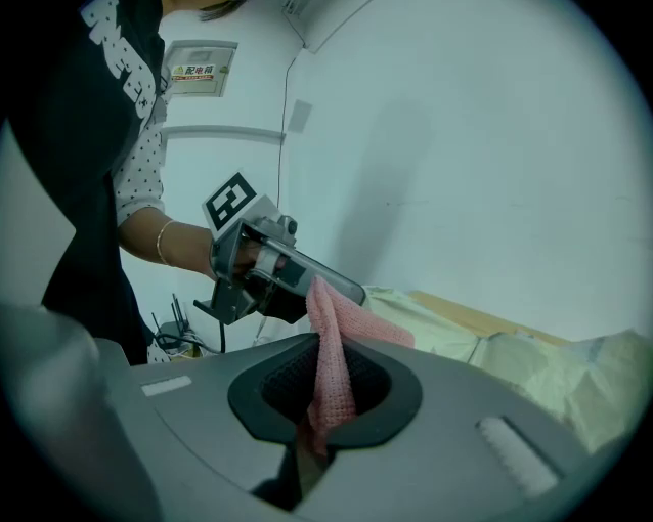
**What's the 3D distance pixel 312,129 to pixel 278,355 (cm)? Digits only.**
100.5

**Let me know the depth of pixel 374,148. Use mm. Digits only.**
448

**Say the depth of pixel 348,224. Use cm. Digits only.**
60.8

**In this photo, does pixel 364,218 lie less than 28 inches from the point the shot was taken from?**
Yep

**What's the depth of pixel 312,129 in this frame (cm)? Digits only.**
70.1

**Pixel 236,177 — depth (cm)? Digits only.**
14.6

